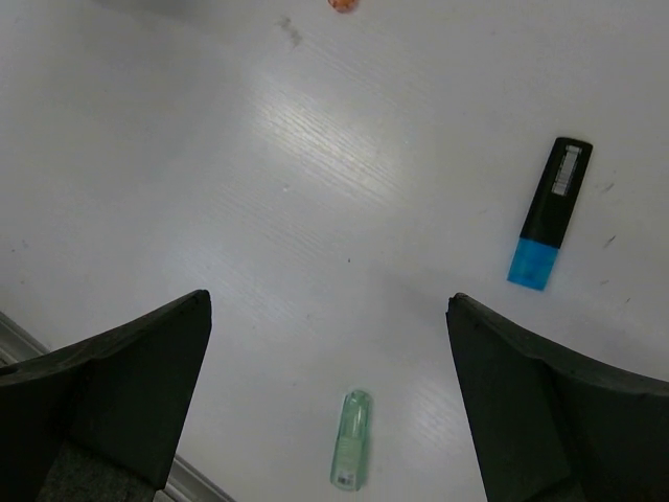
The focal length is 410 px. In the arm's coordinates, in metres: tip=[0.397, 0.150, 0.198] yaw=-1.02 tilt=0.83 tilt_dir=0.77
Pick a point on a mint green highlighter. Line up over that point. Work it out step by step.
Mint green highlighter: pixel (347, 476)
Spot straight below the gripper: (391, 257)
Offset right in the image ≈ -0.034 m
Offset up in the image ≈ -0.181 m
Image right, in the arm's axes = (cos(yaw), sin(yaw)) = (cos(-1.02), sin(-1.02)) = (0.523, -0.852)
Image up, in the arm's axes = (-sin(yaw), cos(yaw)) = (0.852, 0.523)
Move = offset right × image right + offset up × image up = -0.034 × (0.523, -0.852) + (-0.181) × (0.852, 0.523) = (-0.172, -0.066) m
Target = tip + move = (0.397, 0.150) + (-0.172, -0.066) = (0.225, 0.084) m
Length of the move = √((-0.172)² + (-0.066)²) = 0.184 m
Lined up before moving (within 0.02 m)? 0.184 ≥ 0.02, so no
